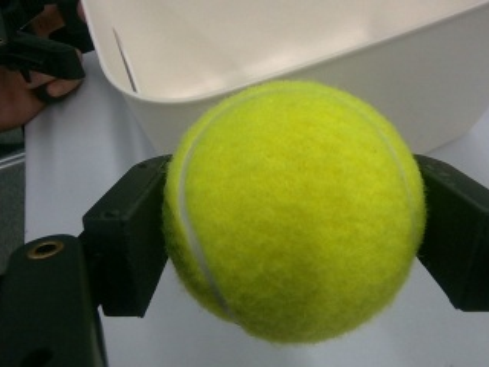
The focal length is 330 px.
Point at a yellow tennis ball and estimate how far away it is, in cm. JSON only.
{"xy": [295, 210], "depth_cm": 7.1}
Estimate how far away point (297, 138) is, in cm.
7.5
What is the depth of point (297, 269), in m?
0.07
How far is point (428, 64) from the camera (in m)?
0.16
